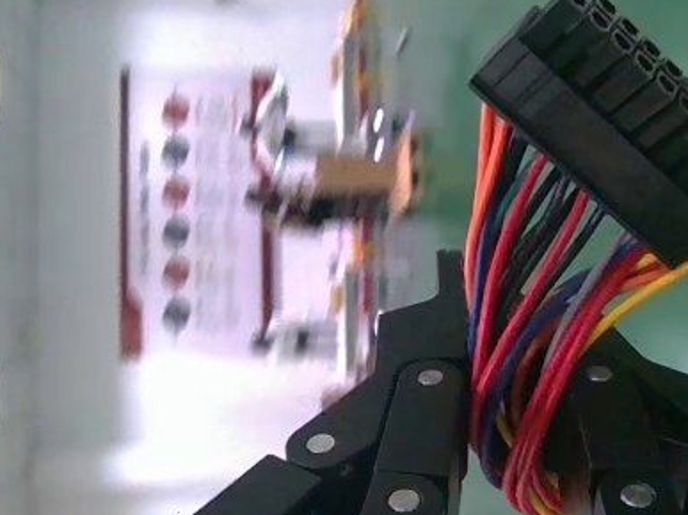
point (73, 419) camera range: 19.8 ft.
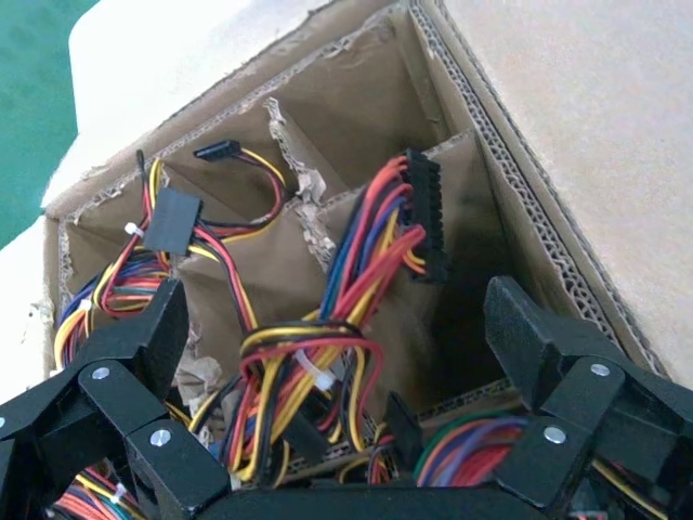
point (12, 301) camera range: 0.9 ft.
